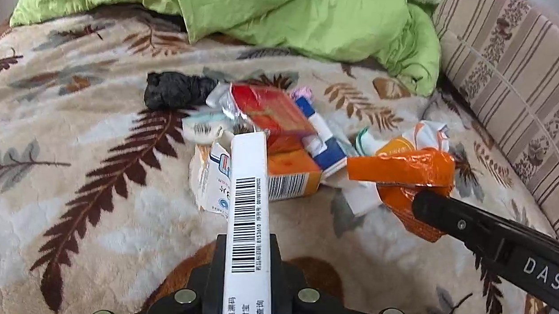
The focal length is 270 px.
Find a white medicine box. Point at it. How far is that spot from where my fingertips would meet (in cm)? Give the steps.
Where the fingertips would meet: at (246, 242), depth: about 13.1 cm
White medicine box: at (246, 245), depth: about 8.5 cm
Ahead = object depth - fingertip depth = 8.5 - 13.1 = -4.6 cm
Right of the fingertips: about 0.0 cm
Down from the fingertips: about -1.1 cm
Distance = sqrt(ahead^2 + right^2 + down^2) = sqrt((-4.6)^2 + 0.0^2 + (-1.1)^2) = 4.7 cm
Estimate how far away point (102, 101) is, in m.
0.259
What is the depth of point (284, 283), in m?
0.084
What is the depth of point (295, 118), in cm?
23.0
